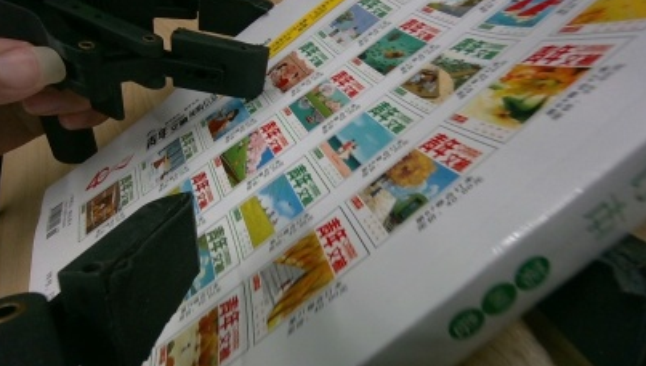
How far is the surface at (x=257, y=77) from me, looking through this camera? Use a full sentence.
The surface at (x=257, y=77) is at a depth of 15.7 cm.
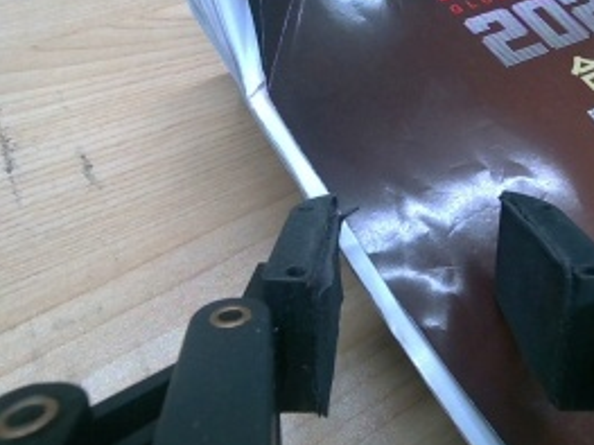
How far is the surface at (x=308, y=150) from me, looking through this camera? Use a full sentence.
The surface at (x=308, y=150) is at a depth of 10.8 cm.
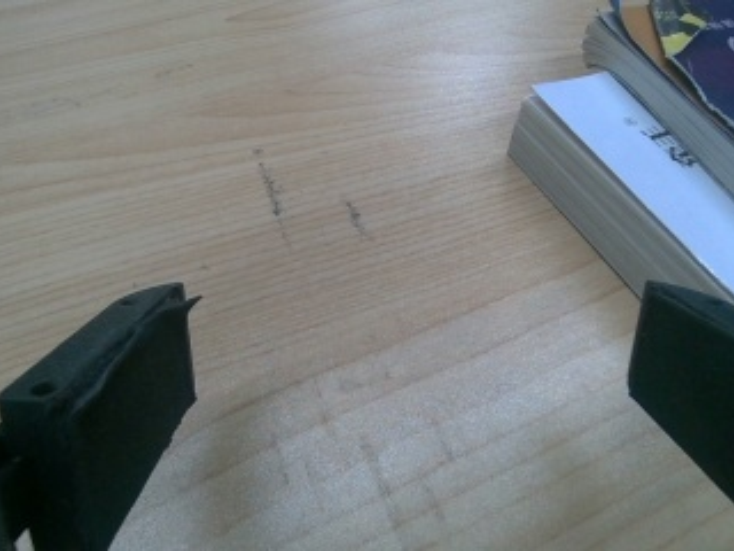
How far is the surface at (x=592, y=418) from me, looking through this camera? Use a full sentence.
The surface at (x=592, y=418) is at a depth of 11.5 cm.
